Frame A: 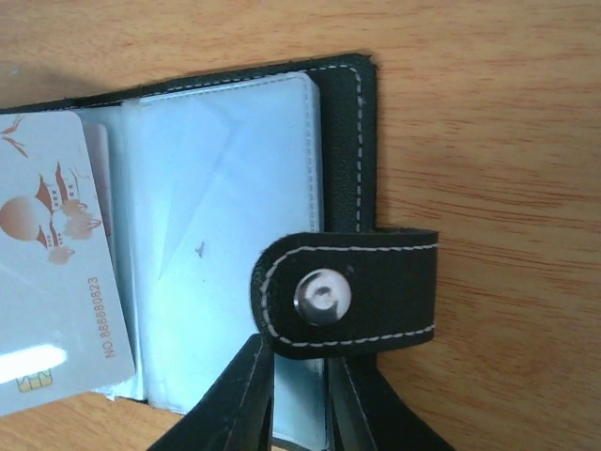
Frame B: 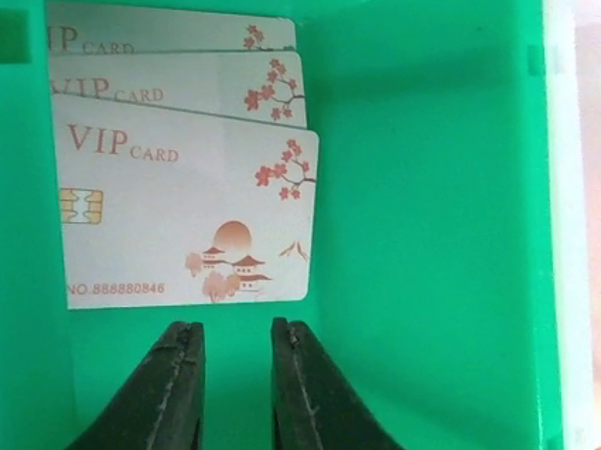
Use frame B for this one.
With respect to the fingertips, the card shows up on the left side of the frame.
